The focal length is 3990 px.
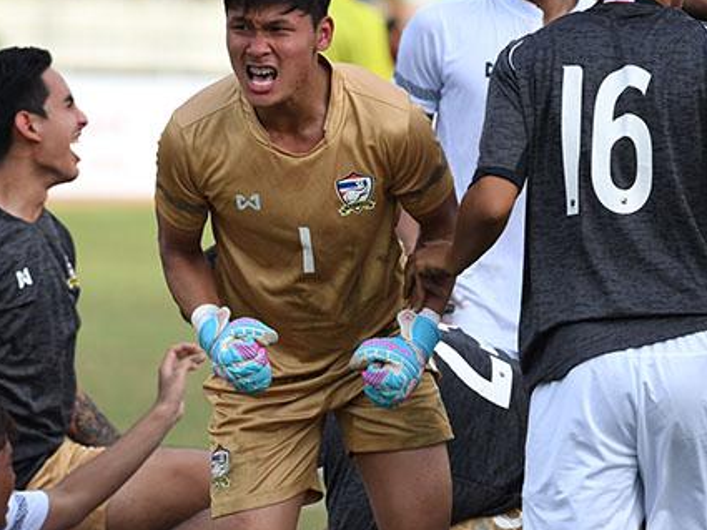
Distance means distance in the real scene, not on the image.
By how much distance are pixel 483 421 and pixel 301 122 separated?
1406 millimetres

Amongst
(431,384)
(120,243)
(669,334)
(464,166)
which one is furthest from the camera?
(120,243)

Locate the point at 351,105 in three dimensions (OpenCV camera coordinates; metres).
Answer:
(-0.01, -0.49, 12.13)

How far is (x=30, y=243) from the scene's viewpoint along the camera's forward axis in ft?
43.9

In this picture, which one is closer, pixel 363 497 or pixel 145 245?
pixel 363 497

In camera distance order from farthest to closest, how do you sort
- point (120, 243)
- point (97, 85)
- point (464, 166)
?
point (97, 85), point (120, 243), point (464, 166)

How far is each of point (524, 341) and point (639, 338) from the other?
1.96 feet

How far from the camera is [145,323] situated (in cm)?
3513

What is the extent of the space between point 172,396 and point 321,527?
8.06m

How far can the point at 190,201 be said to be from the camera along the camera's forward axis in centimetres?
1229

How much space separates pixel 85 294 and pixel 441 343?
25.7m

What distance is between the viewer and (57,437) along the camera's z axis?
522 inches

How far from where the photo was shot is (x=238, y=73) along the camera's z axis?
39.1ft

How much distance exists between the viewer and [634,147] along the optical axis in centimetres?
1060

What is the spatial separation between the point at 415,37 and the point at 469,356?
2227 millimetres

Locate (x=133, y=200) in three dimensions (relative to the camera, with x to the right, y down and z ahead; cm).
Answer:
(-339, -100, 6163)

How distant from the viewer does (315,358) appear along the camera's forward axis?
1250 cm

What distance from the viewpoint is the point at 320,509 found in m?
20.8

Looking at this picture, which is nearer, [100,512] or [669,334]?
[669,334]

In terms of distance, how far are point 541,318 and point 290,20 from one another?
1.43m

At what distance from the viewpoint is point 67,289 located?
13561 mm

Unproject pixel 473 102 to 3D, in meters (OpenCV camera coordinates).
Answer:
(0.45, -0.61, 14.90)

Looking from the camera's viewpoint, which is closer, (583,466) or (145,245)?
(583,466)
